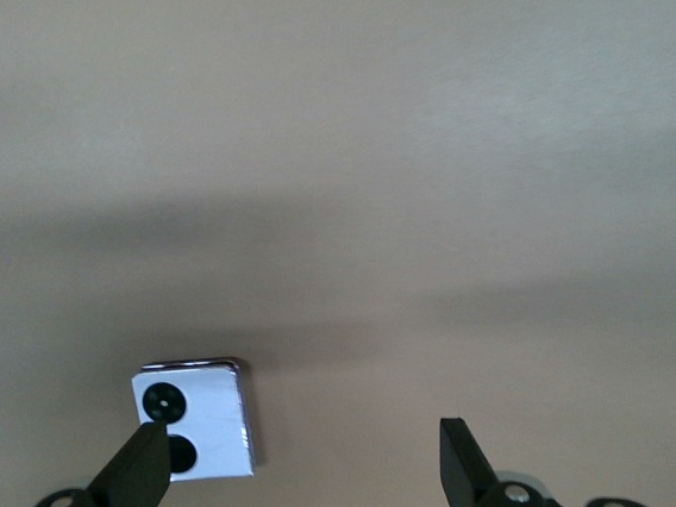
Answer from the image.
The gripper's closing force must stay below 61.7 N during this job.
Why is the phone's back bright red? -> It isn't red; it's pale white or silver.
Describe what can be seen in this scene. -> A pale, shiny object that looks like a phone, with two round black lenses showing, rests on a plain grey-beige surface. It sits toward the lower left, partly hidden by one of the black gripper fingers. The rest of the surface is empty, with soft shadows across it.
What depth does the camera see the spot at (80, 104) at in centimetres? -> 28.6cm
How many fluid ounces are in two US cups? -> 16 fluid ounces
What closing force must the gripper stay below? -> 61.7 N
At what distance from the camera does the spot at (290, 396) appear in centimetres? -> 31.6cm
